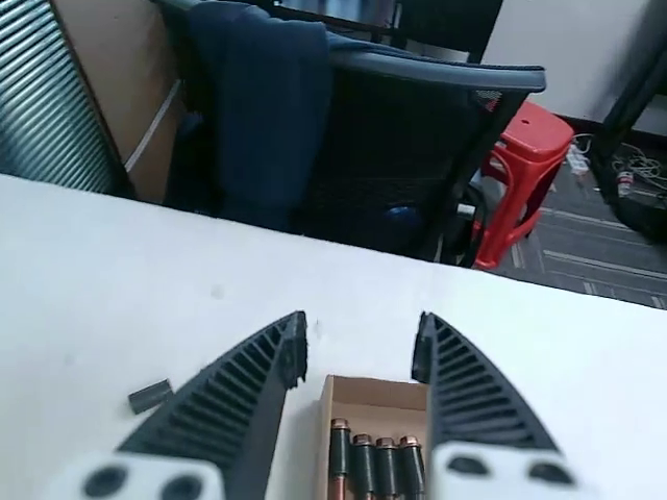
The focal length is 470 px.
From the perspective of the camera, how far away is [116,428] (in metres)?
0.38

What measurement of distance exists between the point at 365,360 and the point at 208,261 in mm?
193

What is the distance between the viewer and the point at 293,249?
20.37 inches

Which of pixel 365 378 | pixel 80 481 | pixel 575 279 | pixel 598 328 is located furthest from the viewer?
pixel 575 279

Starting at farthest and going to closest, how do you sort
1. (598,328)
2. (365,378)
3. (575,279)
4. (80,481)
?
1. (575,279)
2. (598,328)
3. (365,378)
4. (80,481)

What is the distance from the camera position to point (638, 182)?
1.99m

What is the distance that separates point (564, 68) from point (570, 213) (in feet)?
2.09

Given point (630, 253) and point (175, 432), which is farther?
point (630, 253)

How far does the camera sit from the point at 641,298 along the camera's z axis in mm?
1602

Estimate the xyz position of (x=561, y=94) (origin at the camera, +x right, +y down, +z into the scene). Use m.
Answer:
(0.958, -0.685, 2.073)

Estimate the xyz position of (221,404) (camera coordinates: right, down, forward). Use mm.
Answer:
(-24, 31, 93)

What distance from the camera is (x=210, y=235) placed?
51.9cm

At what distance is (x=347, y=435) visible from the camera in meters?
0.39

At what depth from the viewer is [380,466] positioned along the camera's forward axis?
1.247 ft

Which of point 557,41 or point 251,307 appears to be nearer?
point 251,307

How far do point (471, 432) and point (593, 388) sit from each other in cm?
44.8

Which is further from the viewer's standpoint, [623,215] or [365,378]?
[623,215]

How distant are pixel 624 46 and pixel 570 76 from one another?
0.22 meters

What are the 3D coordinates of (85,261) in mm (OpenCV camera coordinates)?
(-259, 12, 477)

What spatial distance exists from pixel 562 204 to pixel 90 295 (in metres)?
1.80

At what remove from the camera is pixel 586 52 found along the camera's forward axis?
6.305 feet

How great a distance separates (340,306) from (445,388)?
0.38 metres

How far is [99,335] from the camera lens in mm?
425
